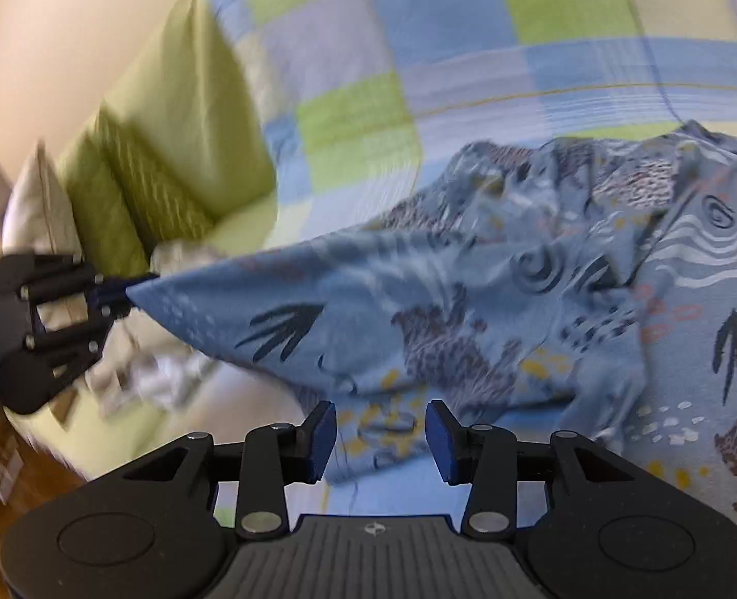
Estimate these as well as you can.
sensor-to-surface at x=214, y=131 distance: 25 in
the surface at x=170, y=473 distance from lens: 3 in
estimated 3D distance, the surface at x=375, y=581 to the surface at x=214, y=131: 29 in
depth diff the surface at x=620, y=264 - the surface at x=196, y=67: -14 in
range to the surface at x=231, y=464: 3 in
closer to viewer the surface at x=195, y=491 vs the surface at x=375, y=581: The surface at x=375, y=581
